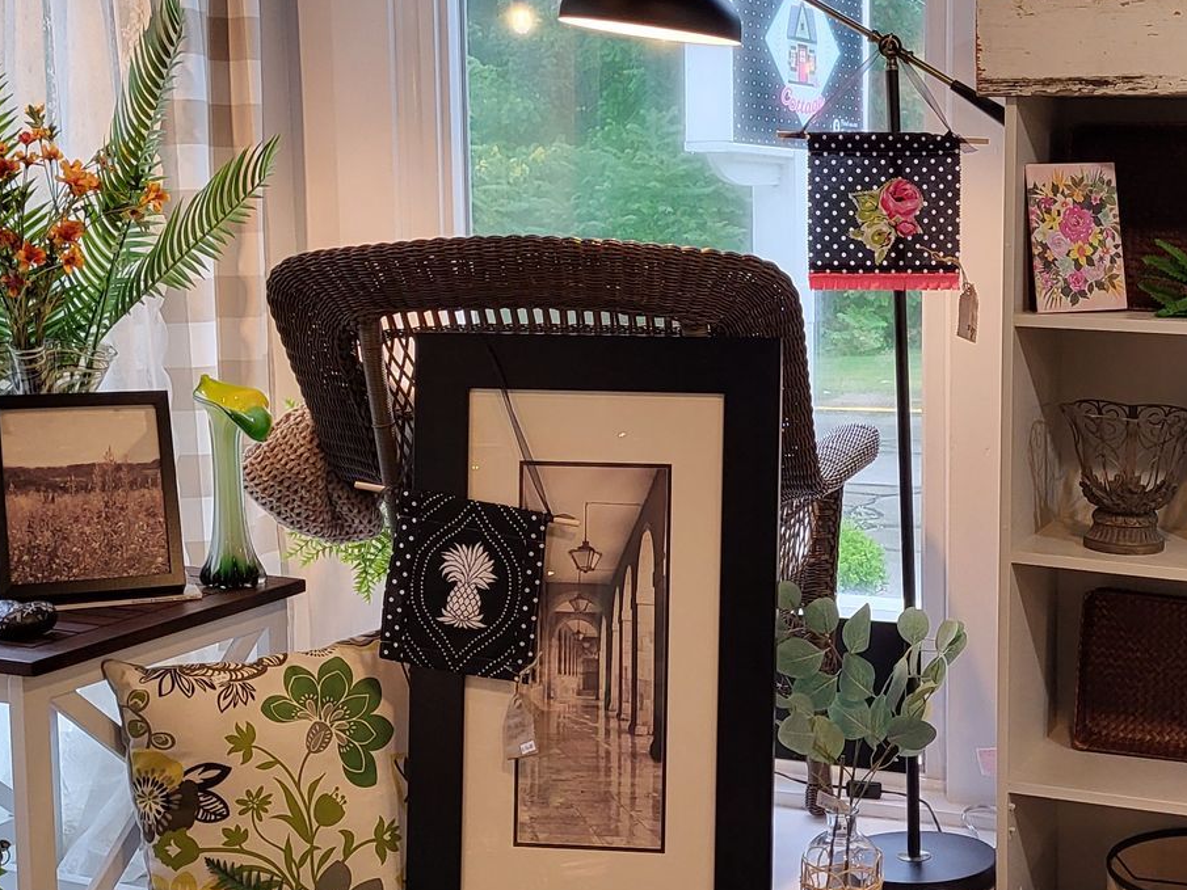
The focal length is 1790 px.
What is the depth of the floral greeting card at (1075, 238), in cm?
210.7
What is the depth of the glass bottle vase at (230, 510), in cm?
238.3
